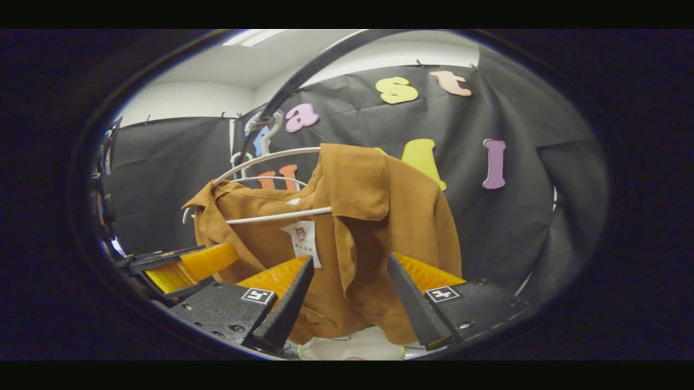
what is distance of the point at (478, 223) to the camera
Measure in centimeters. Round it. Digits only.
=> 67
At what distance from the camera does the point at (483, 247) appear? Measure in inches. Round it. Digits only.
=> 27
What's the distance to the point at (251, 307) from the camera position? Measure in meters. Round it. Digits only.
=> 0.07
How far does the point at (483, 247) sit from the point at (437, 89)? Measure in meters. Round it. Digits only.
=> 0.93
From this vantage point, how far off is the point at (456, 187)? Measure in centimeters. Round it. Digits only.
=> 68
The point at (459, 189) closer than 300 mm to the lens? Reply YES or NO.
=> NO
